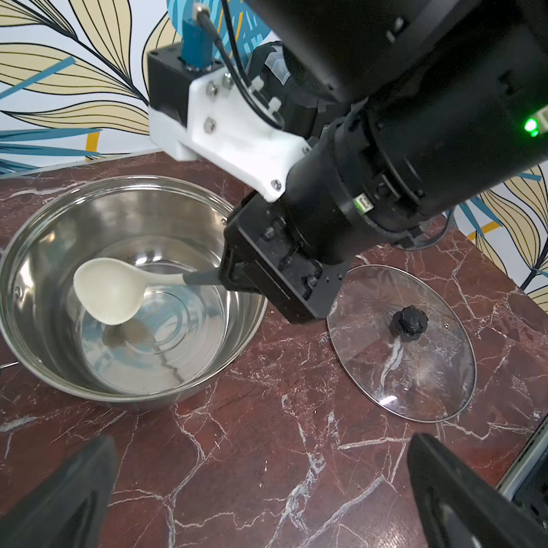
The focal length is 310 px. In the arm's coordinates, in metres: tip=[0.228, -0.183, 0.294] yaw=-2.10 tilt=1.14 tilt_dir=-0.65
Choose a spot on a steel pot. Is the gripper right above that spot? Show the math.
Steel pot: at (150, 221)
Going straight down, the gripper lands at: (194, 503)
Offset right in the picture ≈ -0.100 m
Offset up in the picture ≈ 0.289 m
Picture right, in the arm's axes = (cos(yaw), sin(yaw)) = (cos(-2.10), sin(-2.10)) = (-0.505, -0.863)
Picture up, in the arm's axes = (-sin(yaw), cos(yaw)) = (0.863, -0.505)
Move = offset right * picture right + offset up * picture up = -0.100 * (-0.505, -0.863) + 0.289 * (0.863, -0.505) = (0.300, -0.060) m
New position = tip + move = (0.228, -0.183) + (0.300, -0.060) = (0.528, -0.243) m
Distance to move = sqrt(0.300^2 + (-0.060)^2) = 0.306 m
Lined up (within 0.02 m)? 0.306 >= 0.02, so no
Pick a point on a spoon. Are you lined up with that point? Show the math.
Spoon: at (111, 282)
Going straight down, the gripper lands at: (194, 503)
Offset right in the picture ≈ -0.124 m
Offset up in the picture ≈ 0.192 m
Picture right, in the arm's axes = (cos(yaw), sin(yaw)) = (cos(-2.10), sin(-2.10)) = (-0.505, -0.863)
Picture up, in the arm's axes = (-sin(yaw), cos(yaw)) = (0.863, -0.505)
Move = offset right * picture right + offset up * picture up = -0.124 * (-0.505, -0.863) + 0.192 * (0.863, -0.505) = (0.228, 0.010) m
New position = tip + move = (0.228, -0.183) + (0.228, 0.010) = (0.456, -0.173) m
Distance to move = sqrt(0.228^2 + 0.010^2) = 0.228 m
Lined up (within 0.02 m)? 0.228 >= 0.02, so no
